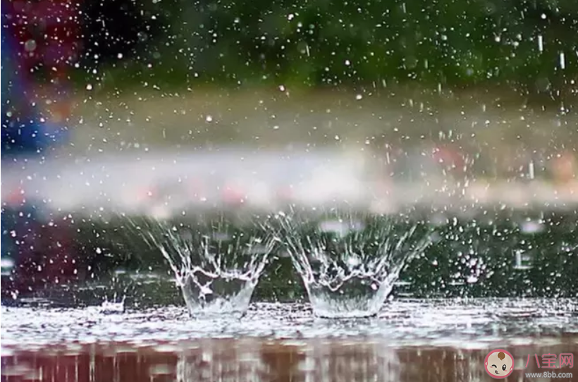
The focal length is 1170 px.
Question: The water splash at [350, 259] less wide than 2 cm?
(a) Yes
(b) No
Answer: b

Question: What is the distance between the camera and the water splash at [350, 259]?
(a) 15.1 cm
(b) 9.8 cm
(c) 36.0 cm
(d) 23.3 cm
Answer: c

